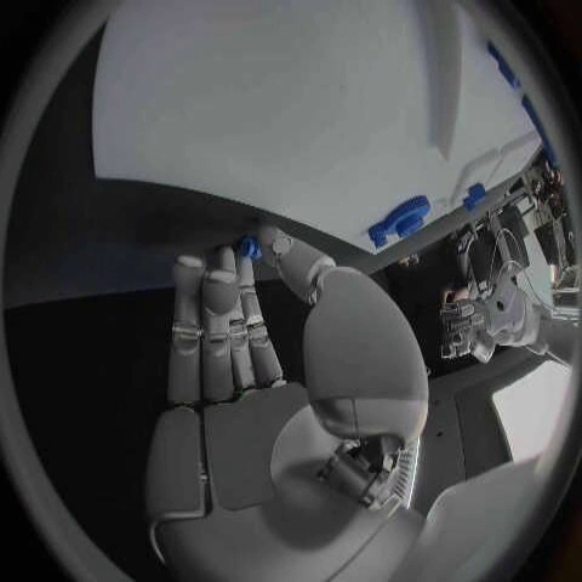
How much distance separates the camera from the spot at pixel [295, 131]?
58 millimeters

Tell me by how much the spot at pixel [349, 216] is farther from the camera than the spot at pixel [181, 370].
68 millimeters

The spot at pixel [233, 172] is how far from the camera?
69 millimeters

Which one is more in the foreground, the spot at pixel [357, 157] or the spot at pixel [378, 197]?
the spot at pixel [357, 157]

